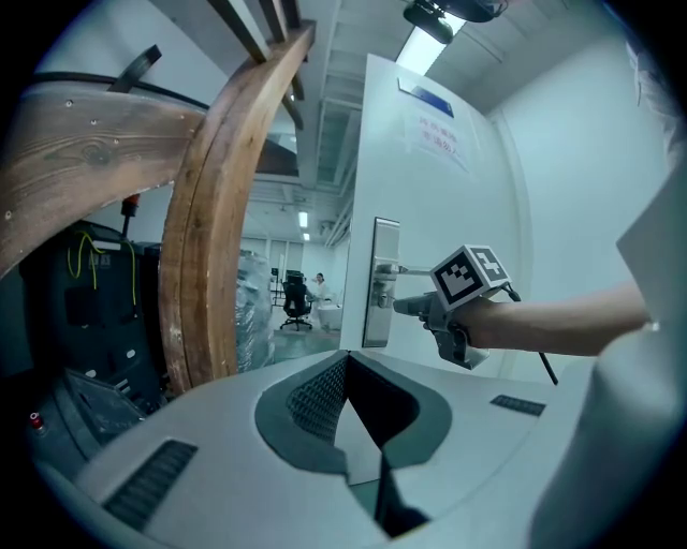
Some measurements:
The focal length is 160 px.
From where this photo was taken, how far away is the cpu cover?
not in the image
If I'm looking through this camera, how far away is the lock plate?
38.6 cm
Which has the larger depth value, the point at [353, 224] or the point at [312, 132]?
the point at [312, 132]
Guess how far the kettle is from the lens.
not in frame
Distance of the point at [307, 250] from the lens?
329.5 cm
